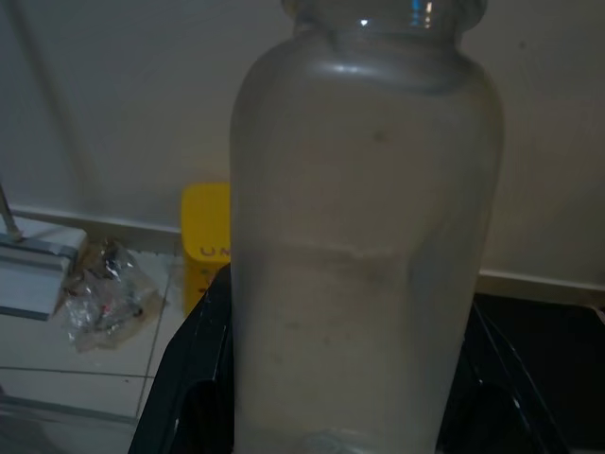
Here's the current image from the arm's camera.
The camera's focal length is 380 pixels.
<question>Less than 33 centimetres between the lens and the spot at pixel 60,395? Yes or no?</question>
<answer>no</answer>
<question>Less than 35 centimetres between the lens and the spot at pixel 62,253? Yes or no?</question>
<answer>no</answer>
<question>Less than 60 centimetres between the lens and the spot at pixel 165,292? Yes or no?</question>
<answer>no</answer>
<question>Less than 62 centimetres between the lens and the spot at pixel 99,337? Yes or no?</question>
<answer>no</answer>
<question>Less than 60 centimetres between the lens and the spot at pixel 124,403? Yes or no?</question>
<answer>no</answer>
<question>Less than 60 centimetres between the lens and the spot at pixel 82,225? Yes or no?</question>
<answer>no</answer>
